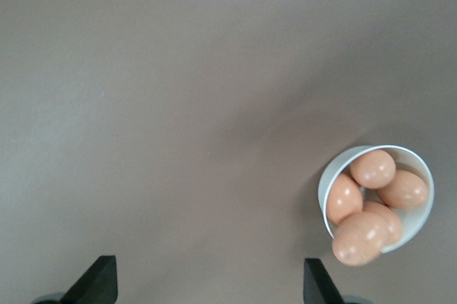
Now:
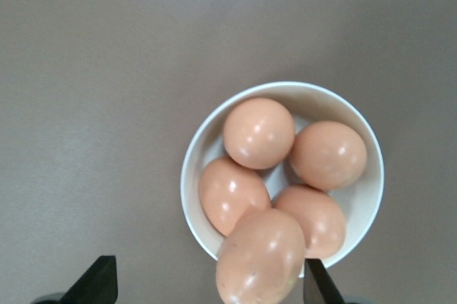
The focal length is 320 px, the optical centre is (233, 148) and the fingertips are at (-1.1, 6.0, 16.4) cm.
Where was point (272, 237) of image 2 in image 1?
[372, 228]
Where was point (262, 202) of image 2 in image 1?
[360, 206]
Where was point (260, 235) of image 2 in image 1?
[365, 225]
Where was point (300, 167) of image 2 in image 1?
[389, 193]
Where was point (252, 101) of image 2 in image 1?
[380, 151]
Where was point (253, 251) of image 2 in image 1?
[359, 233]
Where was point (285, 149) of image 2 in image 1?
[388, 182]
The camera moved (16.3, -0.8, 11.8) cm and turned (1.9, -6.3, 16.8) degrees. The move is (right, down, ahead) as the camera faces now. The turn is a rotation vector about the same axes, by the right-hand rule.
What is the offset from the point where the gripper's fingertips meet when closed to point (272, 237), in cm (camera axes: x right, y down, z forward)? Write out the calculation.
Same point in image 1: (372, 228)
Lens distortion: small
Corrected for the turn = (372, 228) rotated by (-1.9, 6.3, -16.8) degrees = (437, 192)
Shift in x = 437 − 272 = 165 px
Pixels from centre = 437 − 233 = 204 px
Depth = (focal length × move right − pixels from centre × move ahead) / shift = (320 × 16.3 − 204 × 11.8) / 165 = (5216 − 2407.2) / 165 = 2808.8 / 165 = 17.0 cm
Right of the camera = (x − centre x) × depth / focal length = (272 − 233) × 17.0 / 320 = 2.1 cm
Down from the camera = (y − centre y) × depth / focal length = (237 − 148) × 17.0 / 320 = 4.7 cm
Offset = (right, down, depth) − fingertips = (2.1, 4.7, 17.0) − (-1.1, 6.0, 16.4) = (3.2, -1.3, 0.6) cm
Between the fingers? maybe
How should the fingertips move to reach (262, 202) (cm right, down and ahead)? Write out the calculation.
Same point in image 1: (360, 206)
Lens distortion: small
Corrected for the turn = (360, 206) rotated by (-1.9, 6.3, -16.8) degrees = (417, 173)
Shift in x = 417 − 262 = 155 px
Pixels from centre = 417 − 233 = 184 px
Depth = (focal length × move right − pixels from centre × move ahead) / shift = (320 × 16.3 − 184 × 11.8) / 155 = (5216 − 2171.2) / 155 = 3044.8 / 155 = 19.6 cm
Right of the camera = (x − centre x) × depth / focal length = (262 − 233) × 19.6 / 320 = 1.8 cm
Down from the camera = (y − centre y) × depth / focal length = (202 − 148) × 19.6 / 320 = 3.3 cm
Offset = (right, down, depth) − fingertips = (1.8, 3.3, 19.6) − (-1.1, 6.0, 16.4) = (2.9, -2.7, 3.2) cm
Between the fingers? no
